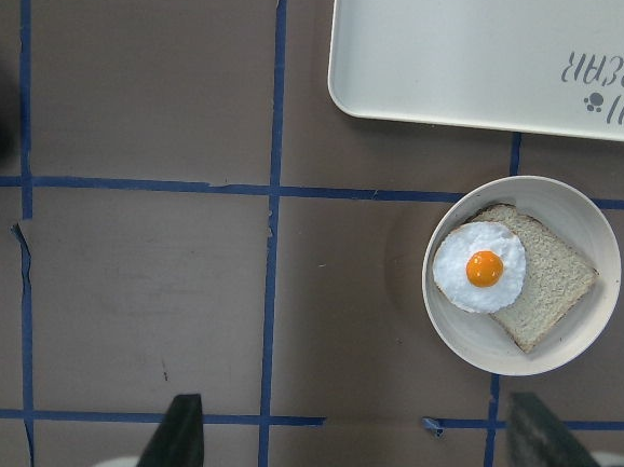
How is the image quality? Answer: Fairly clear, slightly dim
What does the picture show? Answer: An overhead view of a bowl with bread and a fried egg beside a white tray, on a surface marked with blue tape.
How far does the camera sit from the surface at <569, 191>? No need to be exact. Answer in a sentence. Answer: Looking through the camera, the surface at <569, 191> is about 482mm away.
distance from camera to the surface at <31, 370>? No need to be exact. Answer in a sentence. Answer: From where the picture was taken, the surface at <31, 370> is about 511mm away.
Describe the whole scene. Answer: A round white bowl on the right holds a slice of bread and a fried egg with an orange yolk. A white rectangular tray with dark lettering and a paw print sits at the top right. The brownish-grey surface is marked with a grid of blue tape, and dark blurry gripper fingers show at the bottom edge.
